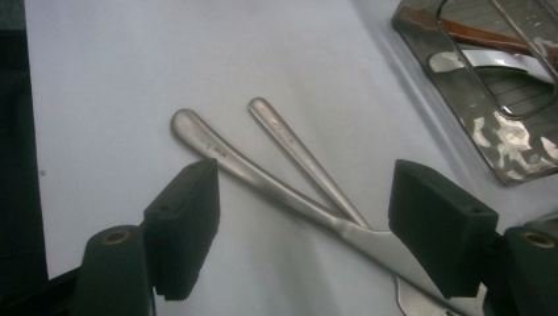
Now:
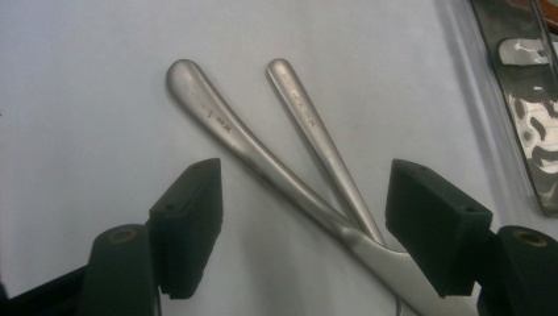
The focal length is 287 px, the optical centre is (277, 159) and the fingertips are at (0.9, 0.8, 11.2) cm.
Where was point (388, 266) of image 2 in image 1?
[376, 245]
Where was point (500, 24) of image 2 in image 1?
[425, 44]
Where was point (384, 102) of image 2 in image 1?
[347, 116]
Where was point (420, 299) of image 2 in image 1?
[409, 270]
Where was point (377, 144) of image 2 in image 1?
[347, 149]
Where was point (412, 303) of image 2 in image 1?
[404, 274]
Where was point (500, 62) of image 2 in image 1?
[433, 71]
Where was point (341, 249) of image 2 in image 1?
[332, 237]
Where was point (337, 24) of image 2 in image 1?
[299, 65]
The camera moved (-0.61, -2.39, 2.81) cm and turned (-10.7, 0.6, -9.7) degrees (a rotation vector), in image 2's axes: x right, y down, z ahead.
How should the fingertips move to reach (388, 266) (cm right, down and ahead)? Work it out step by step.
In image 1: (376, 245)
Lens distortion: small
With the camera's turn undone = (376, 245) rotated by (10.7, -0.6, 9.7) degrees = (358, 203)
Shift in y = 203 - 266 = -63 px
Pixels from centre = 203 - 159 = 44 px
Depth = (focal length * move down - pixels from centre * move ahead) / shift = (287 * (-2.39) - 44 * 2.81) / (-63) = (-685.93 - 123.64) / (-63) = -809.57 / (-63) = 12.9 cm
Right of the camera = (x - centre x) * depth / focal length = (388 - 277) * 12.9 / 287 = 5.0 cm
Down from the camera = (y - centre y) * depth / focal length = (266 - 159) * 12.9 / 287 = 4.8 cm
Offset = (right, down, depth) - fingertips = (5.0, 4.8, 12.9) - (0.9, 0.8, 11.2) = (4.1, 4.0, 1.7) cm
Would closing now pinch that exact spot? no
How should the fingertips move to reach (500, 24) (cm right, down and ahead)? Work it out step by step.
In image 1: (425, 44)
Lens distortion: small
With the camera's turn undone = (425, 44) rotated by (10.7, -0.6, 9.7) degrees = (458, 7)
Shift in x = 458 - 500 = -42 px
Pixels from centre = 458 - 277 = 181 px
Depth = (focal length * move right - pixels from centre * move ahead) / shift = (287 * (-0.61) - 181 * 2.81) / (-42) = (-175.07 - 508.61) / (-42) = -683.68 / (-42) = 16.3 cm
Right of the camera ≈ 12.8 cm
Down from the camera ≈ -7.8 cm
Offset = (right, down, depth) - fingertips = (12.8, -7.8, 16.3) - (0.9, 0.8, 11.2) = (11.9, -8.6, 5.1) cm
Would closing now pinch that exact spot? no
